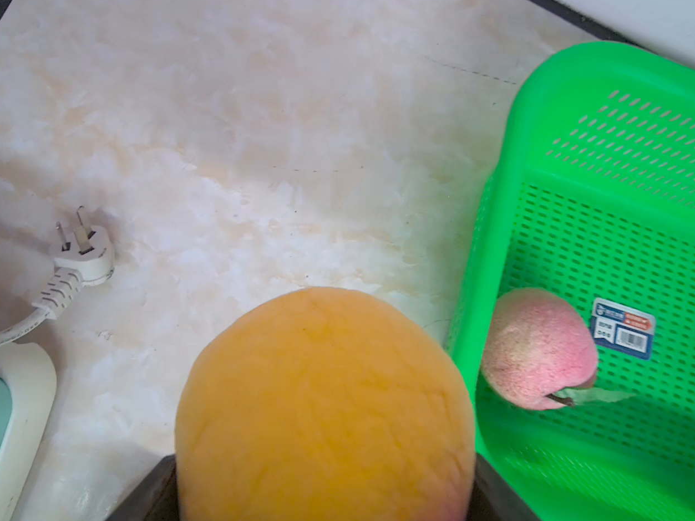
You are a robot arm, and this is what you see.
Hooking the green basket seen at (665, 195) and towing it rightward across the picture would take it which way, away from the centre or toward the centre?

Away from the centre.

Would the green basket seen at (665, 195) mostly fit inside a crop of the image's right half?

Yes.

